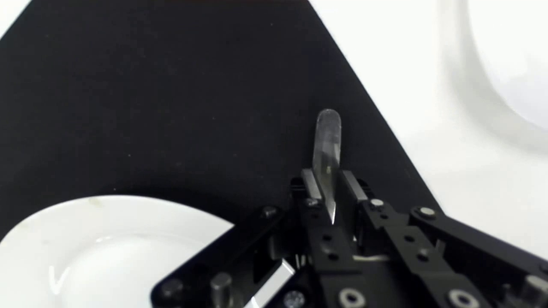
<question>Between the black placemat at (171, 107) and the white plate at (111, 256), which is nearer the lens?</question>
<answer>The closer one is the black placemat.</answer>
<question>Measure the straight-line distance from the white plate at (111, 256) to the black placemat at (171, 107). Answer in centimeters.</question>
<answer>Estimated: 12.6 centimeters.</answer>
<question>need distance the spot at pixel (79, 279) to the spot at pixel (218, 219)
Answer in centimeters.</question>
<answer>It's about 13.8 centimeters.</answer>
